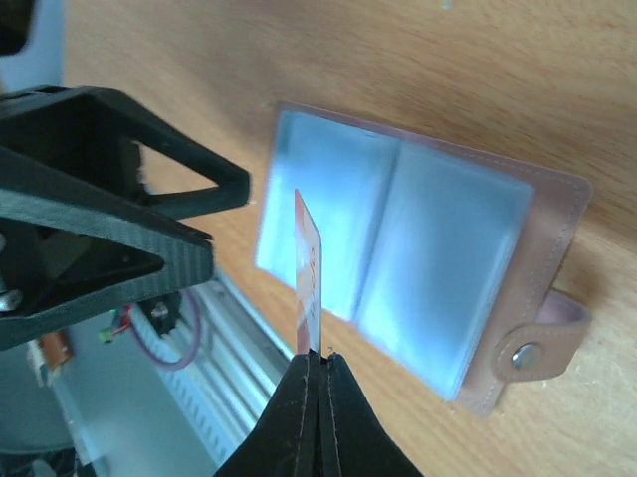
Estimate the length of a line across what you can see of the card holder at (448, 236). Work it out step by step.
Real size ≈ 16.0 cm
Opposite edges: (262, 224), (585, 310)
Apparent size = √((585 − 262)² + (310 − 224)²) = 334 px
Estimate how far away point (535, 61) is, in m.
0.13
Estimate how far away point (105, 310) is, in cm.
12.8
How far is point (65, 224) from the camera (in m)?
0.11
